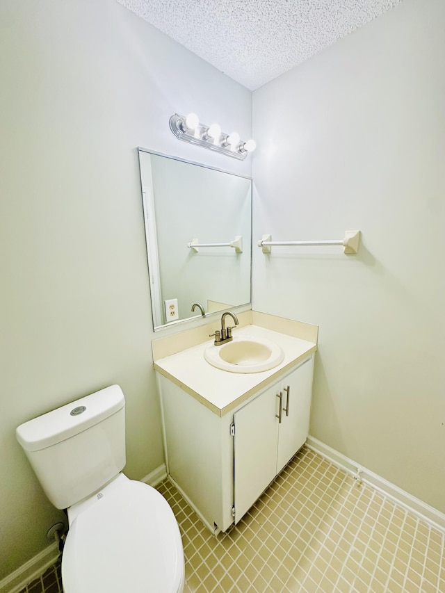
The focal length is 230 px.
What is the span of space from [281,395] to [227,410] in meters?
0.44

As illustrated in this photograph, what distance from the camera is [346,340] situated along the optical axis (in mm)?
1374

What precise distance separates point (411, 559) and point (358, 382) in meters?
0.77

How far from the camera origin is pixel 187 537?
1.20 metres

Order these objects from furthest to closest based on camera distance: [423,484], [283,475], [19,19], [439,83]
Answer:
[283,475]
[423,484]
[439,83]
[19,19]

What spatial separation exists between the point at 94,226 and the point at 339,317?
137 cm

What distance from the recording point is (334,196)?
4.27ft

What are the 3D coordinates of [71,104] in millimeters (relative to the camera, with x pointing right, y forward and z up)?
(-599, 930, 760)

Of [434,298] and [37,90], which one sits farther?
[434,298]

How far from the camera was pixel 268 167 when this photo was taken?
1.58m

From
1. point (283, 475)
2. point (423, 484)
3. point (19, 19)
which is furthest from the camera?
point (283, 475)

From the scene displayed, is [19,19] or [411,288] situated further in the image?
[411,288]

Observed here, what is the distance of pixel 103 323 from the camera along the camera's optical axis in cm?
112

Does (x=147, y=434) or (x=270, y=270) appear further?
(x=270, y=270)

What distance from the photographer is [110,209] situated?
42.4 inches

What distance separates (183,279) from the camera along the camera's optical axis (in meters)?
1.48

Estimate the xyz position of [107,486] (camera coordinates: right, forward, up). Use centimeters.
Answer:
(-52, 105, -85)

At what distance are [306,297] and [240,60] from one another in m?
1.41

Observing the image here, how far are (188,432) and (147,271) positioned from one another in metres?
0.86

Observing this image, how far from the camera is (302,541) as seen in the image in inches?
45.9

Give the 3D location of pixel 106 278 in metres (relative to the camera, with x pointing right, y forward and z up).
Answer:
(-0.55, 1.10, 0.08)

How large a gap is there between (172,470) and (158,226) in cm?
147

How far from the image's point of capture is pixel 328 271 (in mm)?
1381
